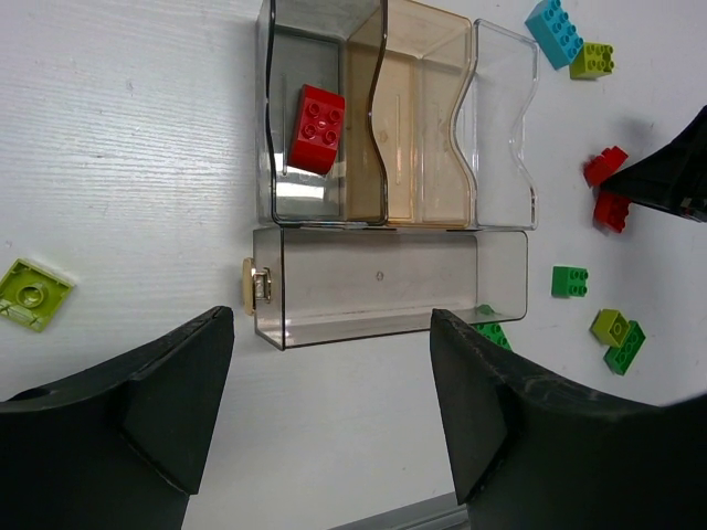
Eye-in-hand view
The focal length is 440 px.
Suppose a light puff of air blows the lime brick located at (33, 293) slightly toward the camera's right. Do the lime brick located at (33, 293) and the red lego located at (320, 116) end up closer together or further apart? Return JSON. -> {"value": "closer together"}
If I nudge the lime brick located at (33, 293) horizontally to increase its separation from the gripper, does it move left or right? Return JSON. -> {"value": "left"}
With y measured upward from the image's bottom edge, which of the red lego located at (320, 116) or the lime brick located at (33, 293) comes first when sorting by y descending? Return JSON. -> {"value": "the red lego"}
